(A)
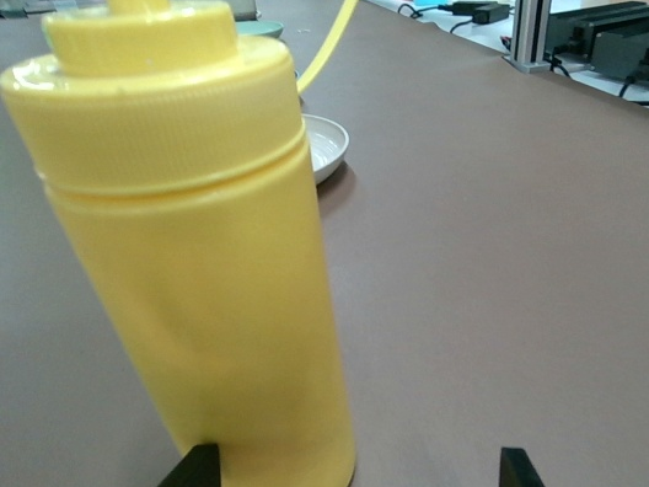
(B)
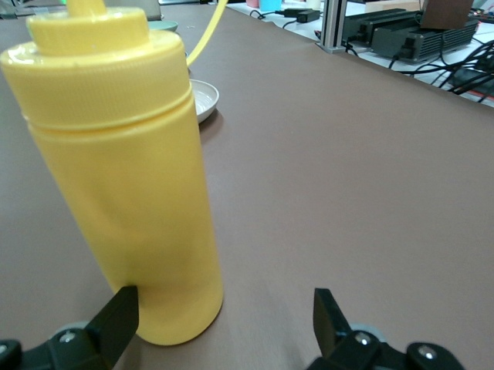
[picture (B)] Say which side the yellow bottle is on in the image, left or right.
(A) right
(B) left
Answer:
(B)
